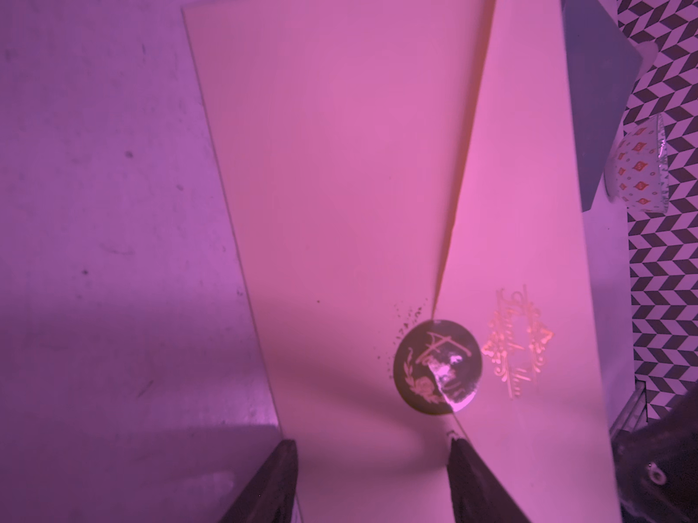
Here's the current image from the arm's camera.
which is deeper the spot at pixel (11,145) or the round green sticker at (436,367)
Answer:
the round green sticker at (436,367)
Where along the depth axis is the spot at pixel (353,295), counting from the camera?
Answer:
0.095 m
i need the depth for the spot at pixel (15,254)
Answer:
0.065 m
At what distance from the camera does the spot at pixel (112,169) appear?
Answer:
0.076 m
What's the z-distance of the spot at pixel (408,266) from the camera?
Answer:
0.096 m
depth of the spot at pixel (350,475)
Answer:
0.095 m
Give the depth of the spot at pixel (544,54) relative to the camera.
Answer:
0.094 m
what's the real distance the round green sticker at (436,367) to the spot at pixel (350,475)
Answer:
0.045 m
